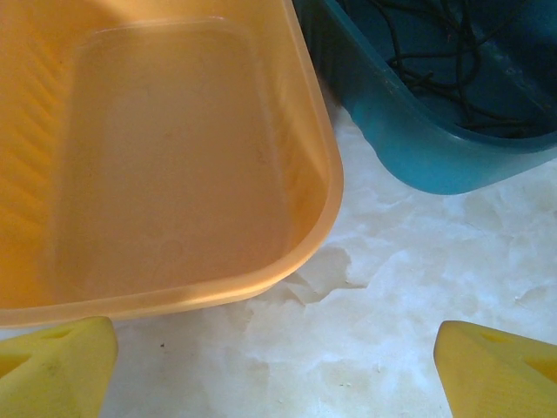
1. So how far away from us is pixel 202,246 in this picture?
18.6cm
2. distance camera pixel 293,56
17.5cm
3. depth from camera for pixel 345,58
19.5cm
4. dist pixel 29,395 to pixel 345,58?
19.9cm
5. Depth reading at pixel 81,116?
22.3cm
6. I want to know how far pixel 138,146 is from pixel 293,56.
11.0cm
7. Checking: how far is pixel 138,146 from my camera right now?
21.4cm
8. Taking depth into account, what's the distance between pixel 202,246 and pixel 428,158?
12.5cm
